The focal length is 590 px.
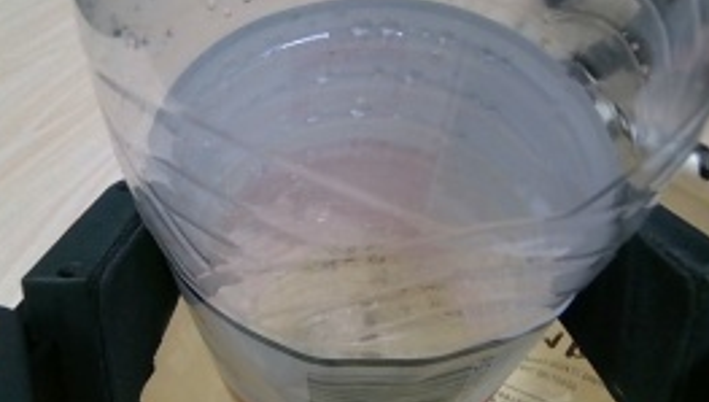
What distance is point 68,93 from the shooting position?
0.38m

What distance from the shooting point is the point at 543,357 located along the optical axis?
27.6 cm

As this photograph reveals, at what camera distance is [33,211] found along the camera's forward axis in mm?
321

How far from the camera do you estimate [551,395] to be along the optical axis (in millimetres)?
268

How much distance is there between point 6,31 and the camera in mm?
410

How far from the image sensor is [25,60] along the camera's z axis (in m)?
0.39

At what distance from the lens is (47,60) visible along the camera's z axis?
39.4cm

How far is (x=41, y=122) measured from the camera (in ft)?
1.18
